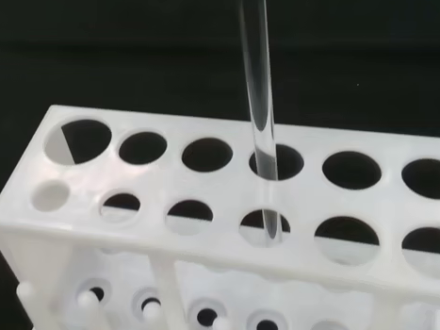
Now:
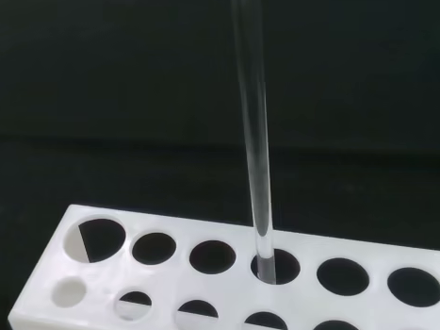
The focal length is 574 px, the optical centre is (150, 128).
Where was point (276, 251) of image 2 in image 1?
[278, 146]
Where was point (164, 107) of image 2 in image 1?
[157, 9]
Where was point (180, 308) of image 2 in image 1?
[171, 210]
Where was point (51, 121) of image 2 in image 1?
[36, 27]
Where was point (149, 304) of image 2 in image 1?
[137, 206]
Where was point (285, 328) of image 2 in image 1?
[287, 226]
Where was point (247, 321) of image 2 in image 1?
[245, 220]
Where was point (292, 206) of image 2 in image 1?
[295, 107]
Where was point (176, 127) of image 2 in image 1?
[170, 30]
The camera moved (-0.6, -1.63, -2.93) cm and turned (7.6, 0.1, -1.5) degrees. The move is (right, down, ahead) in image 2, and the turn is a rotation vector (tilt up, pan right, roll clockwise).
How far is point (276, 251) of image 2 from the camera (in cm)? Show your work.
In image 1: (278, 146)
Lens distortion: small
With the camera's turn undone = (278, 146) rotated by (-7.6, -0.1, 1.5) degrees = (277, 226)
Shift in y = 226 - 251 = -25 px
Pixels from centre = 226 - 128 = 98 px
Depth = (focal length · move down - pixels from centre · move ahead) / shift = (574 · (-1.63) - 98 · (-2.93)) / (-25) = (-935.62 - (-287.14)) / (-25) = -648.48 / (-25) = 25.9 cm
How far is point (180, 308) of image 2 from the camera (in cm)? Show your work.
In image 1: (171, 210)
Lens distortion: small
With the camera's turn undone = (171, 210) rotated by (-7.6, -0.1, 1.5) degrees = (167, 290)
Shift in y = 290 - 308 = -18 px
Pixels from centre = 290 - 128 = 162 px
Depth = (focal length · move down - pixels from centre · move ahead) / shift = (574 · (-1.63) - 162 · (-2.93)) / (-18) = (-935.62 - (-474.66)) / (-18) = -460.96 / (-18) = 25.6 cm
